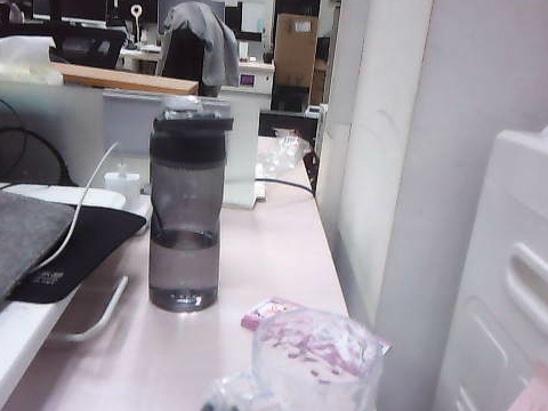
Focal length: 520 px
**I'd like the distance from the camera to the smoky-grey bottle seen at (x=186, y=212). Roughly is fine.**
49 cm

**Checking: how far is point (x=24, y=405) from my camera right now? Roughly is fine.**
38 cm

**How far into the scene is point (x=427, y=375), counting from the camera? Roughly is fine.**
56 cm

**Tell me the distance between the camera and point (x=115, y=127). Roughly is fine.**
74 cm

**Quick check: how far is the smoky-grey bottle seen at (x=186, y=212) from point (x=316, y=300)? Roughly is fine.**
18 cm

**Distance of point (x=316, y=300) from the lens? Roughly is fine.**
56 cm

**Give an estimate of the distance between point (x=428, y=296) and point (x=115, y=127). Roughly is fine.**
48 cm

**Looking at this photo, what's the depth of point (x=217, y=291)? Roughly is fine.**
55 cm

